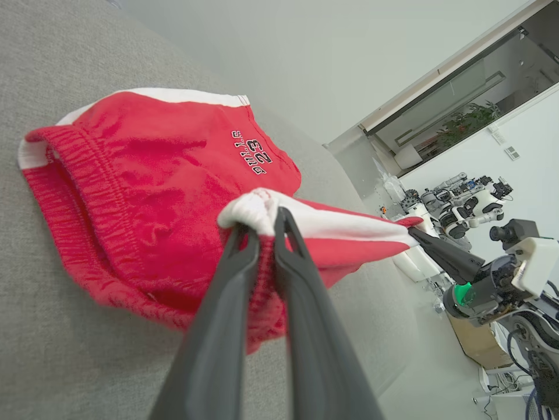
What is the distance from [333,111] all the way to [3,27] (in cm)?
106.3

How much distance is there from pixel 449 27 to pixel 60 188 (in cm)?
119.2

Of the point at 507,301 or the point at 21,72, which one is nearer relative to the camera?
the point at 21,72

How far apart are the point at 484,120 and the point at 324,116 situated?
3.878 meters

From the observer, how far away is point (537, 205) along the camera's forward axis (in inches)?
127.62

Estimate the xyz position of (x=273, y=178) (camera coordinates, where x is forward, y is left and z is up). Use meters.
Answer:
(0.342, 0.006, 0.039)

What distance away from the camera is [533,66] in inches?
141.25

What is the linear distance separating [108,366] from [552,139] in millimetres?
4558

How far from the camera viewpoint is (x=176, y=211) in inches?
7.20

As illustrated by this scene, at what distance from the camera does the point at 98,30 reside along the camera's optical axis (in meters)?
0.243

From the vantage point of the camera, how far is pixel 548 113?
10.969 ft

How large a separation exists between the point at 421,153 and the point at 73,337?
4.866 metres

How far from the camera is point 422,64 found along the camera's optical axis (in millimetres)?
1044

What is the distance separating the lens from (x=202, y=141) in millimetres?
254

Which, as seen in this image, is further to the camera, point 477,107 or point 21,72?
point 477,107

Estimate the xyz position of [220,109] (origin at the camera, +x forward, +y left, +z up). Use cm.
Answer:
(31.6, 6.5, 11.5)

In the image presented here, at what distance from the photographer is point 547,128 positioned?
3.326 m

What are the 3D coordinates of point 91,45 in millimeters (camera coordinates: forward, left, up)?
(225, 162, 143)

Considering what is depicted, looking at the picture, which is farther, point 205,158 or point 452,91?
point 452,91

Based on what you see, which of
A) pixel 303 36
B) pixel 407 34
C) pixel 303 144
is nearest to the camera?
pixel 303 144

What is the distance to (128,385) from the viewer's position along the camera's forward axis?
14.3 centimetres

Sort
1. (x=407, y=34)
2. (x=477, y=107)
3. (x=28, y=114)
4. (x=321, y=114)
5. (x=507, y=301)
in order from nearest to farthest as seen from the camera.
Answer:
(x=28, y=114)
(x=507, y=301)
(x=407, y=34)
(x=321, y=114)
(x=477, y=107)

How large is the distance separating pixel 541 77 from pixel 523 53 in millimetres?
386
